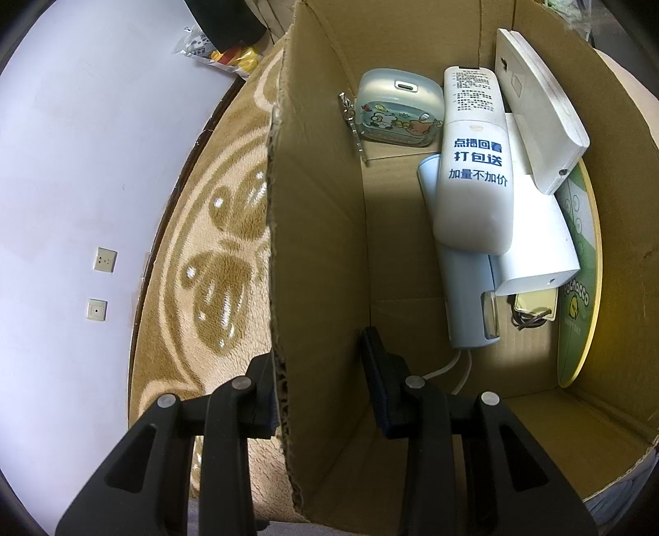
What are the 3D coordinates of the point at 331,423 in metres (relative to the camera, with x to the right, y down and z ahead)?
(0.002, 0.062, 0.088)

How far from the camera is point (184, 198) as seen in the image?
0.934ft

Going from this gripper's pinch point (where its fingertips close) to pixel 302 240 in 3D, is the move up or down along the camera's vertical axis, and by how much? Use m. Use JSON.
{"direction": "up", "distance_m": 0.044}

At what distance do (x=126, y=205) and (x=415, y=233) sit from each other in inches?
41.18

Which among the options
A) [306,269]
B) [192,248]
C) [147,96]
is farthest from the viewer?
[147,96]

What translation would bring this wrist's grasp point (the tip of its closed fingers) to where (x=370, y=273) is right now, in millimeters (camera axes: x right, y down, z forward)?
(29, -32, 30)

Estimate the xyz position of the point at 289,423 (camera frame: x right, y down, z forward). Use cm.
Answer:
(-1.0, 4.2, 6.0)

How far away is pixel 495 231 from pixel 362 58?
155mm

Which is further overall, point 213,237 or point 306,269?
point 213,237

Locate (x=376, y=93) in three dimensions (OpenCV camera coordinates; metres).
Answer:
(0.028, -0.097, 0.114)

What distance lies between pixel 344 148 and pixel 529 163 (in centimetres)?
11.6

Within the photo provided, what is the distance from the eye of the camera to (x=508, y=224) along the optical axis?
94mm

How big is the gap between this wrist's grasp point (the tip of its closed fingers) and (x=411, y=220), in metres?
0.09

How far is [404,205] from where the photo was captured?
0.523ft

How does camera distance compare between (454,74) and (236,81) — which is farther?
(236,81)

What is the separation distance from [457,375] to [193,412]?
0.466ft

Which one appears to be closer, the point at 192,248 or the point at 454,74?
the point at 454,74

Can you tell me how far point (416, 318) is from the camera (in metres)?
0.15

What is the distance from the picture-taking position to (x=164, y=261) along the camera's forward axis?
0.911 ft

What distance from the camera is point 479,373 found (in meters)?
0.12

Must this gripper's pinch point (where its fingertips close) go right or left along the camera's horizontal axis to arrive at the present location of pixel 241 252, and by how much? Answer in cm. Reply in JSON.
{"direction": "left", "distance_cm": 7.6}

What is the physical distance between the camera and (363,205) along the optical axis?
164 mm

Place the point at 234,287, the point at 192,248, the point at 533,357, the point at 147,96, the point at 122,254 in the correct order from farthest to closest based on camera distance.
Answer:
the point at 122,254 → the point at 147,96 → the point at 192,248 → the point at 234,287 → the point at 533,357

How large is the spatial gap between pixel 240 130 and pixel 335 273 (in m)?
0.26

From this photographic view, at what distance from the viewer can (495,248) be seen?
0.334ft

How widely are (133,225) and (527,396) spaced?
116.9 centimetres

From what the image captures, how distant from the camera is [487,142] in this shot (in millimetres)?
99
